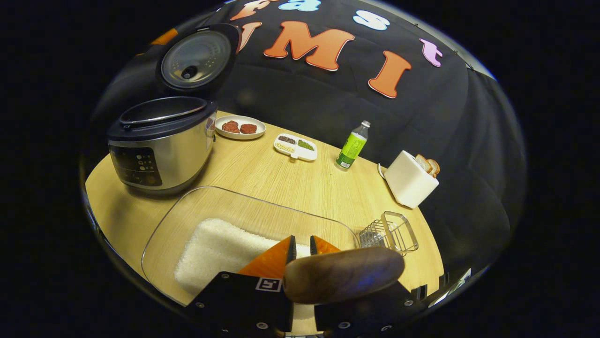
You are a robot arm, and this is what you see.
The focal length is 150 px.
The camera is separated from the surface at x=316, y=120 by 27.1 inches.
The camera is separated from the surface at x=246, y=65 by 20.3 inches.
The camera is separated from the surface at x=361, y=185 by 19.5 inches.
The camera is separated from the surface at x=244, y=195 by 11.9 inches.
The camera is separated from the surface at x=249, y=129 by 21.9 inches.
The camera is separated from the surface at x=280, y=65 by 20.4 inches.
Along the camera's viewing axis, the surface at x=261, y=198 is 12.4 inches out.
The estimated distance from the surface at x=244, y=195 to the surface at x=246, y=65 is 27.2 inches.
